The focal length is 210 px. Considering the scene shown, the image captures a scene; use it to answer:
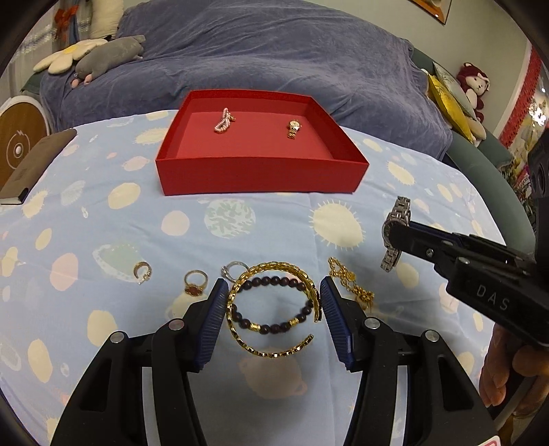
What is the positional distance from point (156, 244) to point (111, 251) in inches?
2.01

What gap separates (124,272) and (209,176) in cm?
12.7

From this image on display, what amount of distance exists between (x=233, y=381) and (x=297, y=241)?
140mm

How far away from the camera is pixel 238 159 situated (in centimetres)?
19.5

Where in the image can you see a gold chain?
(350, 285)

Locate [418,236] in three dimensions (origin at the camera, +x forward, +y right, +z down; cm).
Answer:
(11.9, 9.5, 0.4)

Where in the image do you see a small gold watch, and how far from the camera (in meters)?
(293, 129), 0.341 meters

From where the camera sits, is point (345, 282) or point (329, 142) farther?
point (329, 142)

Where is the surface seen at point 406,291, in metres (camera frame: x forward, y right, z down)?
(0.194, 0.143, 0.066)

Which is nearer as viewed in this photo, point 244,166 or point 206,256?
point 206,256

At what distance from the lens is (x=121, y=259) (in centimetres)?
16.0

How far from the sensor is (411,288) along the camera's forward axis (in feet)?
0.645

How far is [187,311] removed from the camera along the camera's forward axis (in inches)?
3.42

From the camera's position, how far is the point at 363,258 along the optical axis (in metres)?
0.210

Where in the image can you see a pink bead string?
[224,121]

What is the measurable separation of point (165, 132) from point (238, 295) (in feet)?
0.959

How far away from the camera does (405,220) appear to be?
0.138 m

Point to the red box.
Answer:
(261, 178)

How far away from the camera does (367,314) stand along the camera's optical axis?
0.171 meters

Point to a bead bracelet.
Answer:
(275, 327)

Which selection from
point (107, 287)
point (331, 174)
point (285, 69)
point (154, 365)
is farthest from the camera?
point (285, 69)

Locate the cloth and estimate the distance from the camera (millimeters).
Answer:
[103,223], 176 millimeters

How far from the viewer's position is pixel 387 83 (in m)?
0.879
